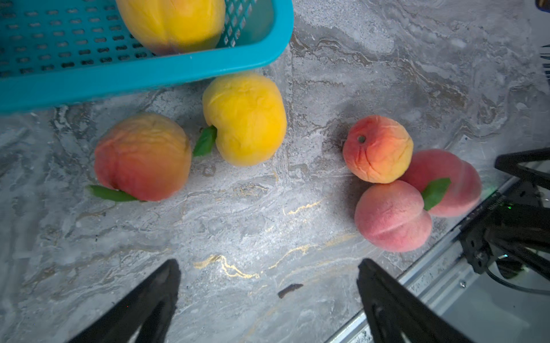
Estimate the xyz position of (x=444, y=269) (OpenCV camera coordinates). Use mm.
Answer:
(269, 156, 297)

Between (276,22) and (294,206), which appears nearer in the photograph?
(276,22)

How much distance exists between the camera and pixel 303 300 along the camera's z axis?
9.35 inches

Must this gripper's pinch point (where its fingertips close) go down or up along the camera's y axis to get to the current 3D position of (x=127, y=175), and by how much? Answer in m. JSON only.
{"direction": "up", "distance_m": 0.042}

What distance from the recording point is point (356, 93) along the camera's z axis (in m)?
0.257

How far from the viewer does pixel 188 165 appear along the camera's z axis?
0.166 metres

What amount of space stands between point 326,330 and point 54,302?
28.8 cm

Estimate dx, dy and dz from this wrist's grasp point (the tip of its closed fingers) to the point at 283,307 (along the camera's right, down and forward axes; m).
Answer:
(0.016, 0.114, 0.136)

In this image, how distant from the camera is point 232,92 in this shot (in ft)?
0.482

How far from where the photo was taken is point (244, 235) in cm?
21.8

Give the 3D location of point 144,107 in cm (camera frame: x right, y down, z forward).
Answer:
(-12.6, -5.2, 19.2)

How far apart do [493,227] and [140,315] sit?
1.560 ft

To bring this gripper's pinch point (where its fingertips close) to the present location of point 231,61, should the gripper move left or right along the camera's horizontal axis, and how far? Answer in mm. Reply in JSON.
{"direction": "left", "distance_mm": 23}

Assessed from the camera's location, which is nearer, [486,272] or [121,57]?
[121,57]

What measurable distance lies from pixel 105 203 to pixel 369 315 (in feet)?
0.745

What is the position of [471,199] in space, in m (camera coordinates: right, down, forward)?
(0.226, 0.039, 0.215)

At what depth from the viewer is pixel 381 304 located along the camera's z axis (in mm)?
84

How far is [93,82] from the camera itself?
3.75 inches

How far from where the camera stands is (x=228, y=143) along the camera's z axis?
155mm

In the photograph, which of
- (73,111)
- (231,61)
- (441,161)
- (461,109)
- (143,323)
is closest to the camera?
(143,323)

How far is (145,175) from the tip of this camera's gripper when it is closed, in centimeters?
10.7

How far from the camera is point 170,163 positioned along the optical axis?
146mm

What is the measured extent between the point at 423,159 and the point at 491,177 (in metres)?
0.219

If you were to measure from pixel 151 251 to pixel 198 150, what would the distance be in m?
0.121

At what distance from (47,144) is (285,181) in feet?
0.750

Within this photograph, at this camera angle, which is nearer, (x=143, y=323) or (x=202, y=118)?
(x=143, y=323)

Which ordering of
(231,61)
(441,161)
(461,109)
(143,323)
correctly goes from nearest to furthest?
(143,323), (231,61), (441,161), (461,109)
